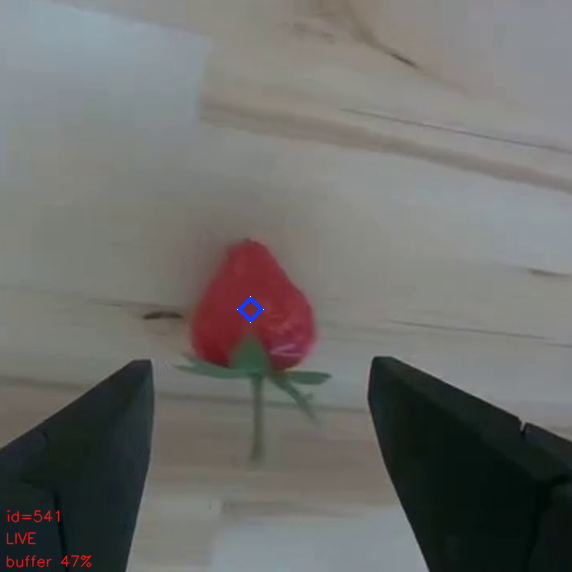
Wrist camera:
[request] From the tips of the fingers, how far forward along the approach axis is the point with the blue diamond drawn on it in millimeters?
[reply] 16 millimeters.
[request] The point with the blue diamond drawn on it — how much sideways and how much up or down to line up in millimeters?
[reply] 2 millimeters to the left; 9 millimeters up.
